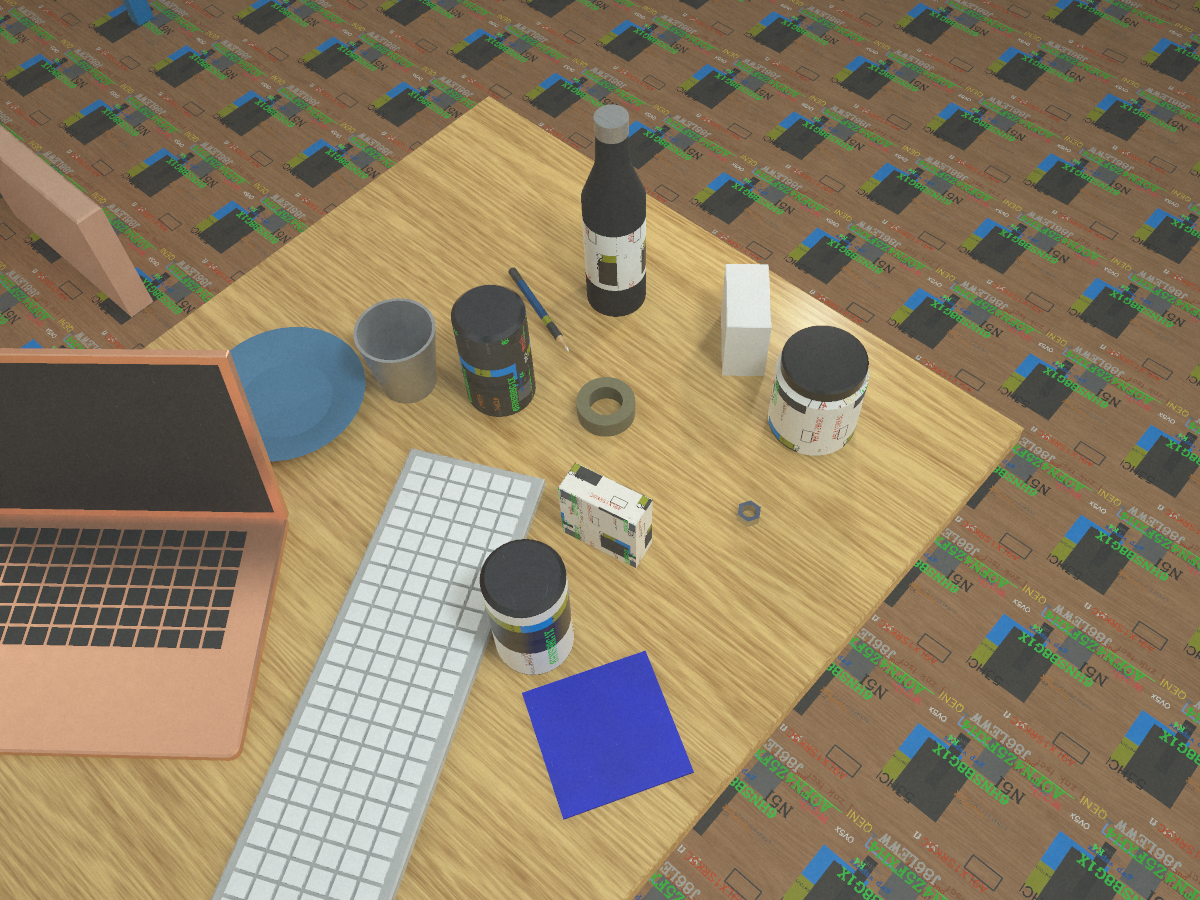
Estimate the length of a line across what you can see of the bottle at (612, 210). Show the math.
True size: about 5.7 cm
Opposite edges: (582, 210), (645, 210)
Apparent size = 645 - 582 = 63 px
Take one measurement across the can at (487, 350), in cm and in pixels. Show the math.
True size: about 6.4 cm
Opposite edges: (459, 355), (530, 345)
Apparent size = sqrt((530 - 459)^2 + (355 - 345)^2) = 72 px
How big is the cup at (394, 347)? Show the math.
True size: about 9.6 cm
Opposite edges: (394, 298), (394, 400)
Apparent size = 400 - 298 = 102 px
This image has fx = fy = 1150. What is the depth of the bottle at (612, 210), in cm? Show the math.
Depth = focal length * true size / apparent size = 1150 * 5.7 / 63 = 104.0 cm
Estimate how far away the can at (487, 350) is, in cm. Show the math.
Depth = focal length * true size / apparent size = 1150 * 6.4 / 72 = 102.2 cm
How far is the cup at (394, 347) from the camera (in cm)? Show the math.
Depth = focal length * true size / apparent size = 1150 * 9.6 / 102 = 108.2 cm
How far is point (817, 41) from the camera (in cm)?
258.7
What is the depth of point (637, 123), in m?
2.46
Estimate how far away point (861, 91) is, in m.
2.49
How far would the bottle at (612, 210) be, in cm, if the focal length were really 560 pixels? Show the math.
Depth = focal length * true size / apparent size = 560 * 5.7 / 63 = 50.7 cm
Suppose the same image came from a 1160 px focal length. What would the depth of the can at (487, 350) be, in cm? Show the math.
Depth = focal length * true size / apparent size = 1160 * 6.4 / 72 = 103.1 cm
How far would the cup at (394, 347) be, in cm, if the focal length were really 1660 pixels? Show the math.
Depth = focal length * true size / apparent size = 1660 * 9.6 / 102 = 156.2 cm
